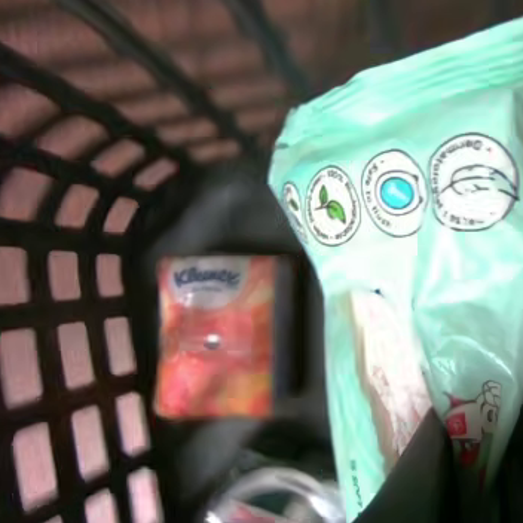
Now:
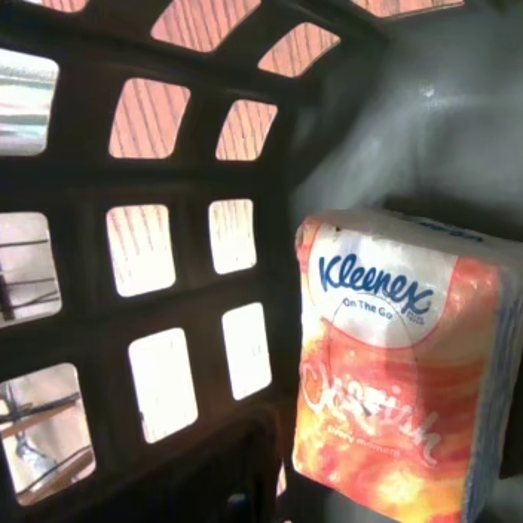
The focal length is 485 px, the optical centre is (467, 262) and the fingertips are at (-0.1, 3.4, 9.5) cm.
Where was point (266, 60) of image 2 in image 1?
[138, 179]
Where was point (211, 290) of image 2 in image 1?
[99, 304]
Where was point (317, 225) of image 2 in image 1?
[169, 257]
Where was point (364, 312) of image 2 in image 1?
[203, 292]
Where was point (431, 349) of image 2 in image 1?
[242, 302]
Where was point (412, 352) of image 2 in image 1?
[231, 306]
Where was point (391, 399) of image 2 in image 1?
[224, 332]
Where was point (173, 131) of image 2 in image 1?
[84, 213]
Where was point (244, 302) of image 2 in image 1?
[118, 315]
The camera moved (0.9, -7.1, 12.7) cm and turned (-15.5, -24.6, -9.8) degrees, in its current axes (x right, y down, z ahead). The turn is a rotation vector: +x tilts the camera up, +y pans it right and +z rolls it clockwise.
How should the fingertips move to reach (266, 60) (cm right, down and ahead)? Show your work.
In image 1: (138, 179)
Lens distortion: small
Without the rotation = (138, 179) rotated by (15.5, 24.6, 9.8) degrees = (397, 24)
Shift in x = 397 - 266 = 131 px
Pixels from centre = 397 - 467 = -70 px
Depth = (focal length * move right - pixels from centre * move ahead) / shift = (485 * 0.9 - (-70) * 12.7) / 131 = (436.5 - (-889)) / 131 = 1325.5 / 131 = 10.1 cm
Right of the camera = (x - centre x) * depth / focal length = (266 - 467) * 10.1 / 485 = -4.2 cm
Down from the camera = (y - centre y) * depth / focal length = (60 - 262) * 10.1 / 485 = -4.2 cm
Offset = (right, down, depth) - fingertips = (-4.2, -4.2, 10.1) - (-0.1, 3.4, 9.5) = (-4.1, -7.6, 0.6) cm
If I closed now, would that point be between the fingertips? no
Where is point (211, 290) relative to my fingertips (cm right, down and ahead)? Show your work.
In image 1: (99, 304)
Lens distortion: small
Without the rotation = (99, 304) rotated by (15.5, 24.6, 9.8) degrees = (362, 137)
Shift in y = 137 - 290 = -153 px
Pixels from centre = 137 - 262 = -125 px
Depth = (focal length * move down - pixels from centre * move ahead) / shift = (485 * (-7.1) - (-125) * 12.7) / (-153) = (-3443.5 - (-1587.5)) / (-153) = -1856 / (-153) = 12.1 cm
Right of the camera = (x - centre x) * depth / focal length = (211 - 467) * 12.1 / 485 = -6.4 cm
Down from the camera = (y - centre y) * depth / focal length = (290 - 262) * 12.1 / 485 = 0.7 cm
Offset = (right, down, depth) - fingertips = (-6.4, 0.7, 12.1) - (-0.1, 3.4, 9.5) = (-6.3, -2.7, 2.6) cm
If I closed now, would that point be between the fingertips? no
